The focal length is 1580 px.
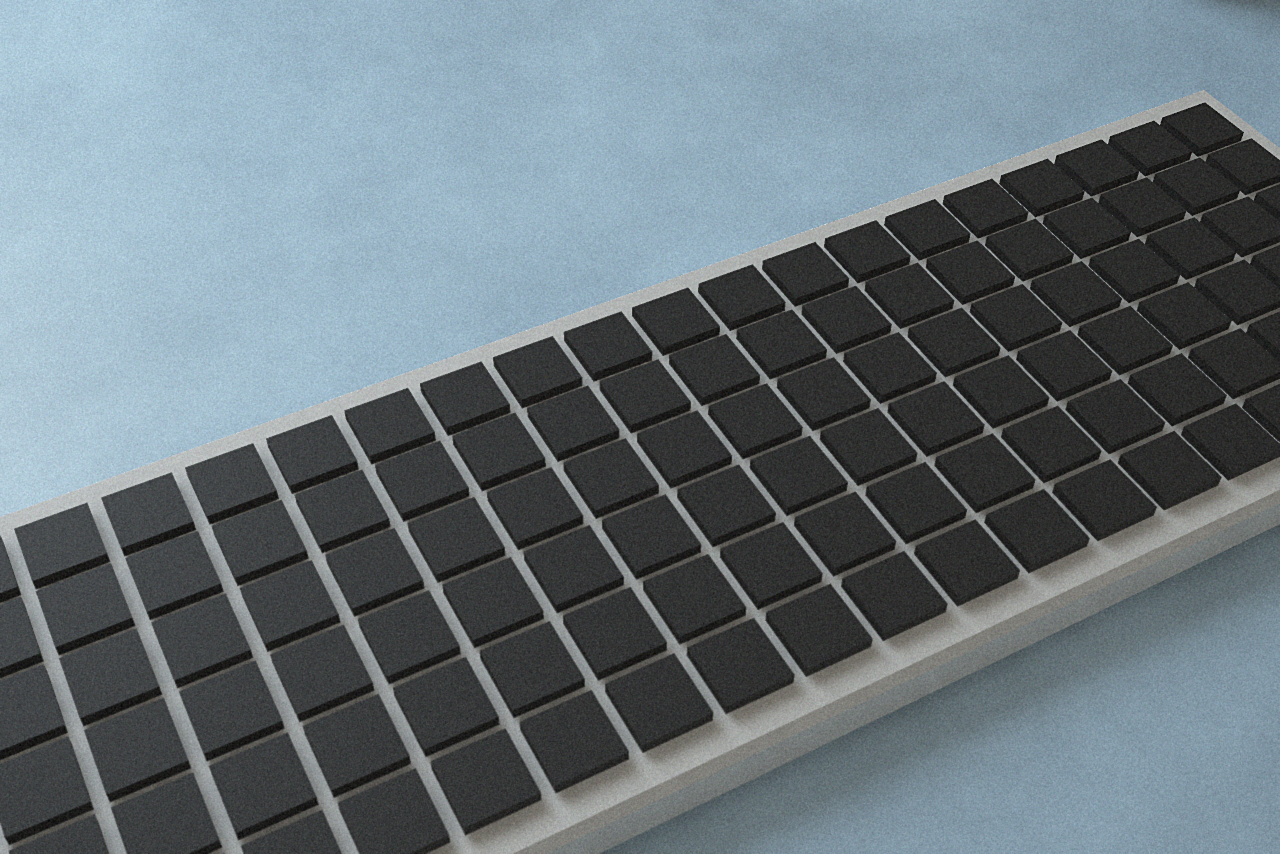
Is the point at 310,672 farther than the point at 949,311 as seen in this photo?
No

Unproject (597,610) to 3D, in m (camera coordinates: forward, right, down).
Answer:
(0.329, -0.009, 0.038)

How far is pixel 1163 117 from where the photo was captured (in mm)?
448

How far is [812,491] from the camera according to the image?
35.2cm

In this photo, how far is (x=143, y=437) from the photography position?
0.383 meters

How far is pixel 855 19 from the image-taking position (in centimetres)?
51.0

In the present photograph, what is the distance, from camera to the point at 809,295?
39.7cm

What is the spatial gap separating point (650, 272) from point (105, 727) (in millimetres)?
188

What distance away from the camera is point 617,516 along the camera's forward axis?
1.136 feet

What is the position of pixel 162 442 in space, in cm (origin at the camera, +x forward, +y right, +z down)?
(38.2, -11.6, 0.4)

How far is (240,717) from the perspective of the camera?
12.22 inches

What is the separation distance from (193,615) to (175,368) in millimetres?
94

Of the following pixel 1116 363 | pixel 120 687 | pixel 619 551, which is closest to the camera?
pixel 120 687

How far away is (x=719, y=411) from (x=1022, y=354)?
0.077 meters

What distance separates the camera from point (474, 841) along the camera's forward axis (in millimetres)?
296

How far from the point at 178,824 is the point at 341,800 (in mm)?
30

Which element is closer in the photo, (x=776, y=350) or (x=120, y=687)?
(x=120, y=687)
